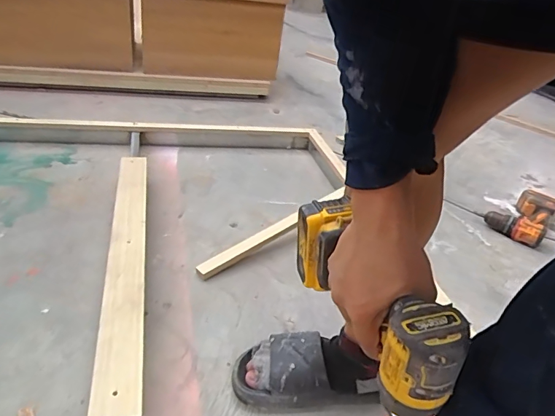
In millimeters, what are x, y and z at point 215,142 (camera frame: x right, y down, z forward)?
(-210, -222, 1440)

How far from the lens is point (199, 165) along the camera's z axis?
1292mm

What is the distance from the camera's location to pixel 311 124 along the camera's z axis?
1723 millimetres

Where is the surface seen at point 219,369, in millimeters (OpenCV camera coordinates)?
(-100, 275, 715)

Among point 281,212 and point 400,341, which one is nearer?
point 400,341

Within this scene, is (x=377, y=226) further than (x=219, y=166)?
No

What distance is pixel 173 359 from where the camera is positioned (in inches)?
28.22

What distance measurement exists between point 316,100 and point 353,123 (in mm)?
1534

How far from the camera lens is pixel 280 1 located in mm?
1644

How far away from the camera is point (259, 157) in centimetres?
139.1

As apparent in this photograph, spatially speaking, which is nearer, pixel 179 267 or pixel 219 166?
pixel 179 267

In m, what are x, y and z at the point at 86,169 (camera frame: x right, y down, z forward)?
(-0.522, -0.106, 1.145)

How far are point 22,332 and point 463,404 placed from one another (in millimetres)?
688

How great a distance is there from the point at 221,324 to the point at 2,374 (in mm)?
359

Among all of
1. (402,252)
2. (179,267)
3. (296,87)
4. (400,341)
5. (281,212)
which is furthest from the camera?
(296,87)

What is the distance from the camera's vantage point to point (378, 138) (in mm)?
374

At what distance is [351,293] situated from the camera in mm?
388

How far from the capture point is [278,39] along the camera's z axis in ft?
5.578

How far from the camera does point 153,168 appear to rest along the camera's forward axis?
3.887ft

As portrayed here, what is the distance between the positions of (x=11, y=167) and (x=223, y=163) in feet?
1.915

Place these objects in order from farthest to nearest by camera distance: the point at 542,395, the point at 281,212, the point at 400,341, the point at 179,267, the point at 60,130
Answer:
1. the point at 60,130
2. the point at 281,212
3. the point at 179,267
4. the point at 400,341
5. the point at 542,395

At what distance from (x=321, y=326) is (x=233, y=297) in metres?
0.183

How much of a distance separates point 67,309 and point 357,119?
64.7 cm
